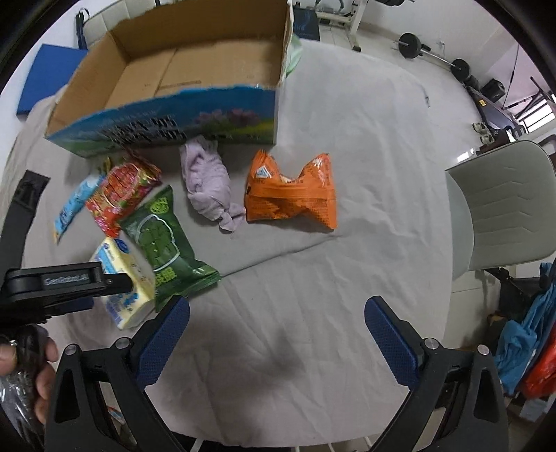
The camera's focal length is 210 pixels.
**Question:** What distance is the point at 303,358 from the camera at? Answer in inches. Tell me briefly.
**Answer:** From the viewpoint of this photo, the point at 303,358 is 7.9 inches away.

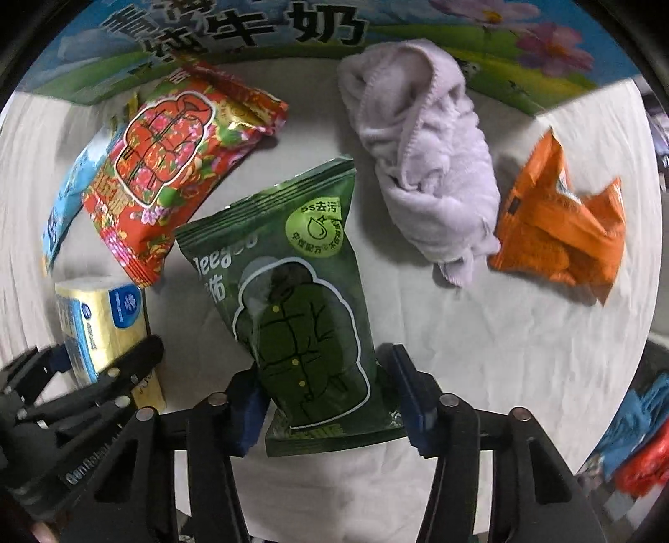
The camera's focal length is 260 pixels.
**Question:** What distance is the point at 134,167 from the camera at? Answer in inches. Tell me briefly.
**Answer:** From the viewpoint of this photo, the point at 134,167 is 3.6 inches away.

